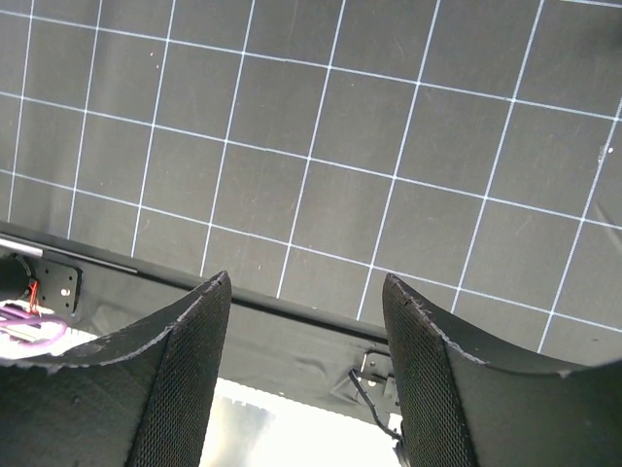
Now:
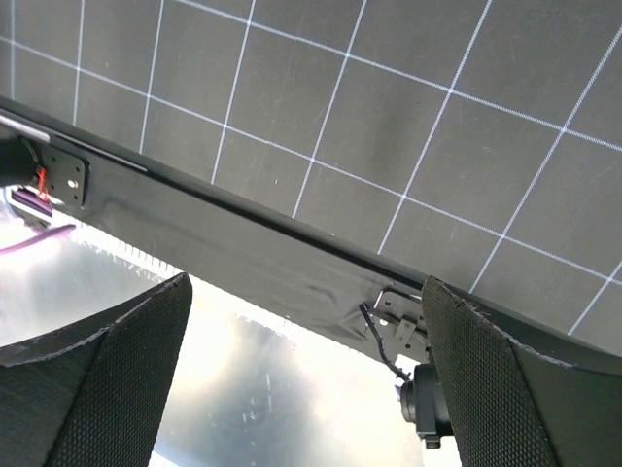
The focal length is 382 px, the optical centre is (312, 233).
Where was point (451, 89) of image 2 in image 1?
[395, 176]
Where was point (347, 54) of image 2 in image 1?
[309, 158]
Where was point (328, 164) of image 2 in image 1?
[304, 247]
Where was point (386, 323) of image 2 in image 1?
[374, 384]
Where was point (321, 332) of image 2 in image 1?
[315, 404]
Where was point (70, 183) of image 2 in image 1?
[62, 292]
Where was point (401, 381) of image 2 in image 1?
[396, 441]
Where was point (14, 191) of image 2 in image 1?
[1, 307]
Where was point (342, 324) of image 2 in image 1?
[334, 392]
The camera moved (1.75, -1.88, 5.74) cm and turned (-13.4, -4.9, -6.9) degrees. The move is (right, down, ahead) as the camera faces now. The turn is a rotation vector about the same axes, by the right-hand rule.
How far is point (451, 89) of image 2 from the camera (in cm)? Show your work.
Match in image 1: (395, 176)
Lens distortion: small
Corrected for the turn = (395, 176) rotated by (13.4, 4.9, 6.9) degrees = (449, 91)
Disparity in x = 449 - 451 = -2 px, too small to triangulate
Depth ~ 35.2 cm
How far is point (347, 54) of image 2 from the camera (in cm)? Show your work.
Match in image 1: (309, 158)
Lens distortion: small
Corrected for the turn = (309, 158) rotated by (13.4, 4.9, 6.9) degrees = (358, 61)
Disparity in x = 358 - 347 = 11 px
Pixels from centre = 358 - 312 = 46 px
Depth = (focal length * move right - pixels from centre * move ahead) / disparity = (382 * 1.75 - 46 * 5.74) / 11 = (668.5 - 264.04) / 11 = 404.46 / 11 = 36.8 cm
